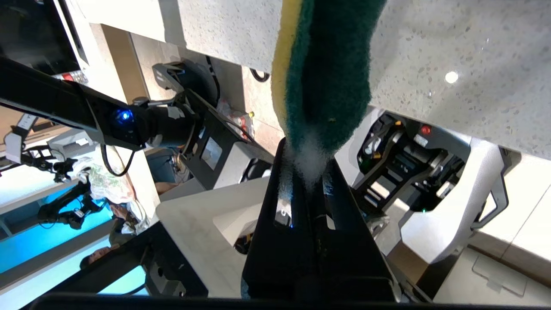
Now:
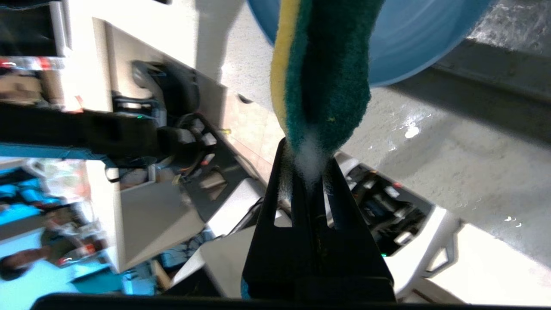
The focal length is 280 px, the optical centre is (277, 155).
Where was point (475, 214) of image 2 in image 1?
[454, 115]
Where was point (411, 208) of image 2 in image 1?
[447, 156]
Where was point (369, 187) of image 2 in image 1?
[395, 141]
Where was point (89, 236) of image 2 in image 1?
[142, 232]
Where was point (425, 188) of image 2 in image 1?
[394, 99]
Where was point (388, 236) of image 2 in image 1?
[428, 190]
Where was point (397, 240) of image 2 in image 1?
[437, 193]
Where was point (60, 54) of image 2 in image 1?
[78, 67]
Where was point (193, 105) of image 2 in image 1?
[215, 96]
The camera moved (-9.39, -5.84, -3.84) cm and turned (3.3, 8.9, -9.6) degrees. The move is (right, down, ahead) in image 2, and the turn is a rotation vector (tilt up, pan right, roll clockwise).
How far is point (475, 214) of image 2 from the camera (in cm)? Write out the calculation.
In image 1: (454, 115)
Lens distortion: small
Corrected for the turn = (454, 115) rotated by (-3.3, -8.9, 9.6) degrees = (400, 158)
Shift in x = 400 − 475 = -75 px
Pixels from centre = 400 − 277 = 123 px
Depth = (focal length × move right − pixels from centre × move ahead) / shift = (280 × (-9.39) − 123 × (-3.84)) / (-75) = (-2629.2 − (-472.32)) / (-75) = -2156.88 / (-75) = 28.8 cm
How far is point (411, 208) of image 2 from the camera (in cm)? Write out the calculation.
In image 1: (447, 156)
Lens distortion: small
Corrected for the turn = (447, 156) rotated by (-3.3, -8.9, 9.6) degrees = (389, 194)
Shift in x = 389 − 411 = -22 px
Pixels from centre = 389 − 277 = 112 px
Depth = (focal length × move right − pixels from centre × move ahead) / shift = (280 × (-9.39) − 112 × (-3.84)) / (-22) = (-2629.2 − (-430.08)) / (-22) = -2199.12 / (-22) = 100.0 cm
